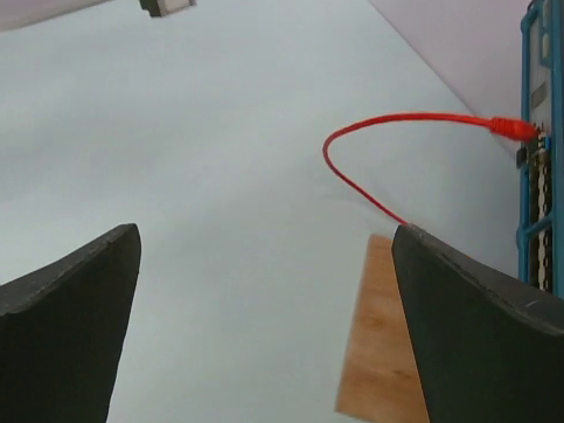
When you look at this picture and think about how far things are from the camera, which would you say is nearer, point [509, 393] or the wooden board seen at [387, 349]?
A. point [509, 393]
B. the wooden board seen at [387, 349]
A
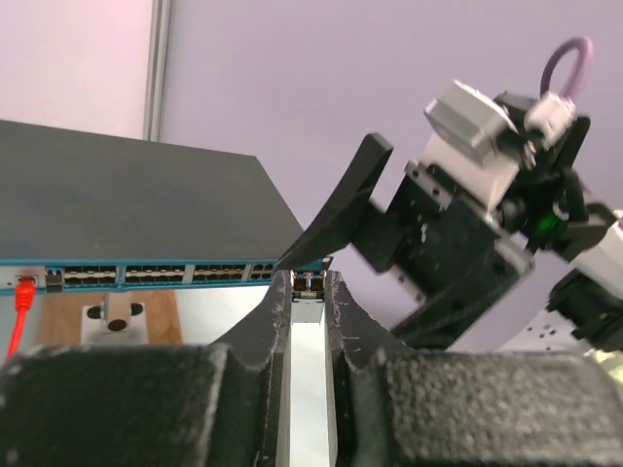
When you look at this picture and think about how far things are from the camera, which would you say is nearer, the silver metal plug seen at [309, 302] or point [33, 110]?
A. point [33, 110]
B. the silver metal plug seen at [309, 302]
B
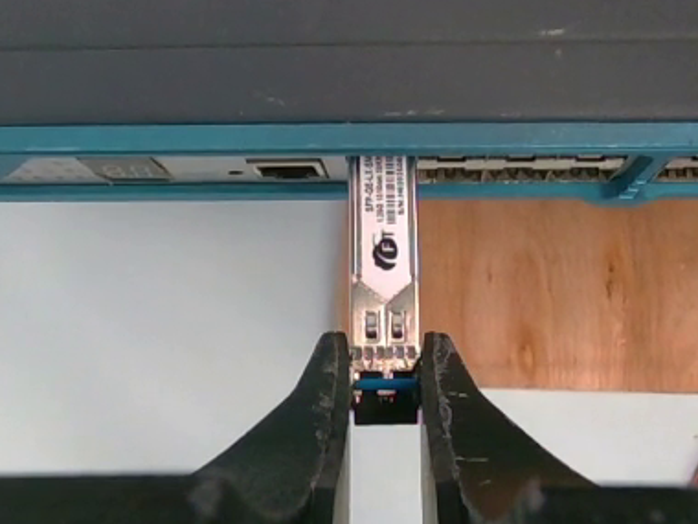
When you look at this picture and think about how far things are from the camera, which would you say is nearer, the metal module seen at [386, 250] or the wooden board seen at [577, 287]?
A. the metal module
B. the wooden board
A
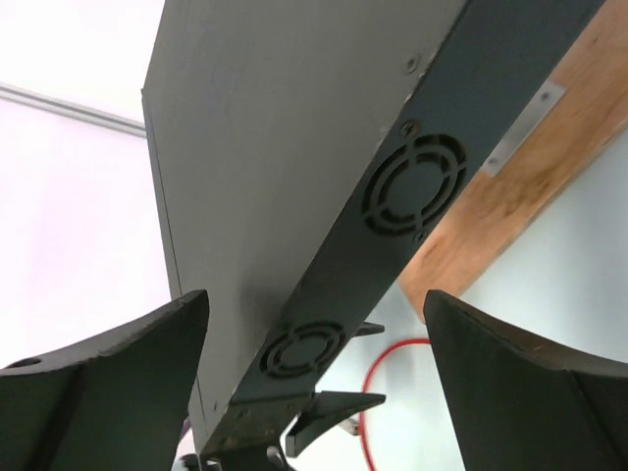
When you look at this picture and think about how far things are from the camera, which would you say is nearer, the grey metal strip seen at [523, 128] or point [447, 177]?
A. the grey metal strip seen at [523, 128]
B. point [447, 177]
B
